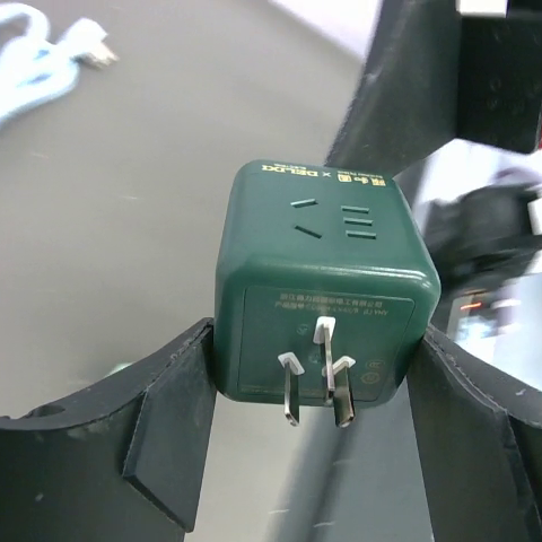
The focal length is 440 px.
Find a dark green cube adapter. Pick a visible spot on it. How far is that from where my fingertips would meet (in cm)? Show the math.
Where the fingertips would meet: pixel (312, 328), depth ~ 14.9 cm
Dark green cube adapter: pixel (322, 256), depth ~ 10.5 cm
Forward = object depth - fingertip depth = 10.5 - 14.9 = -4.4 cm
Right of the fingertips ~ 0.2 cm
Down from the fingertips ~ -2.3 cm
Total distance = sqrt(forward**2 + right**2 + down**2) = sqrt((-4.4)**2 + 0.2**2 + (-2.3)**2) = 5.0 cm
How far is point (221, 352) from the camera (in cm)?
11.9
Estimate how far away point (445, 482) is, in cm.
10.0
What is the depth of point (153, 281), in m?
0.392
